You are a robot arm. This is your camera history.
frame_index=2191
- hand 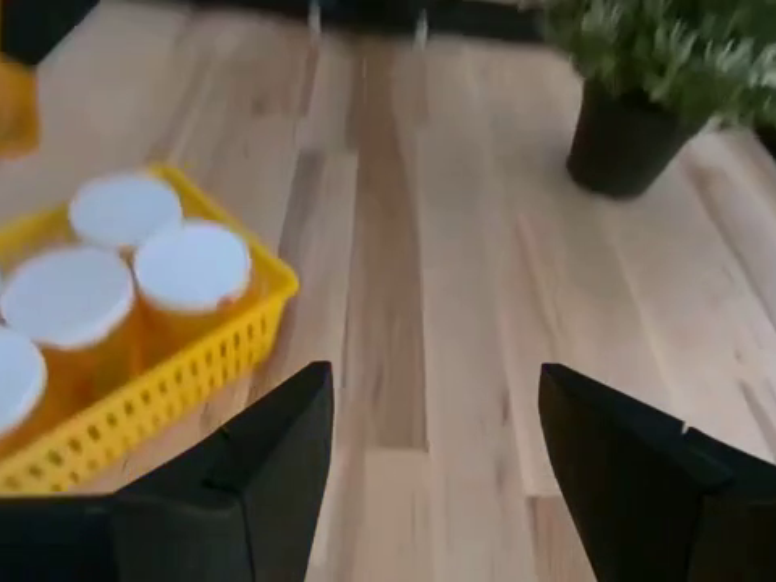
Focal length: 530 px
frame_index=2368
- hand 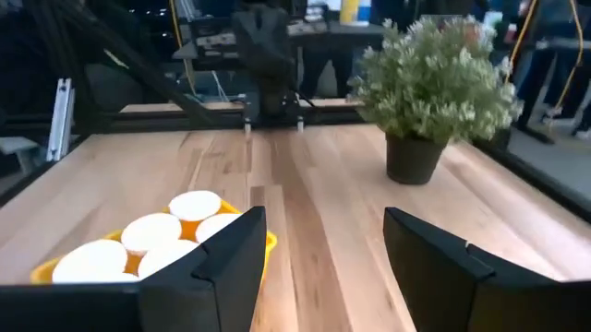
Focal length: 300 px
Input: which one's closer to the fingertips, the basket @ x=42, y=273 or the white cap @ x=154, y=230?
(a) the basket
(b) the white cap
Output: (b)
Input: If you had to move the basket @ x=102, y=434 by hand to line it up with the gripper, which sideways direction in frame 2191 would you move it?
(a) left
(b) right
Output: (b)
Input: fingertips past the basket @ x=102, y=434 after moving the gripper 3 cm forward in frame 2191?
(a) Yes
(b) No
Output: (b)
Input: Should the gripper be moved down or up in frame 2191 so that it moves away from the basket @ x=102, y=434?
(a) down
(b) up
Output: (b)
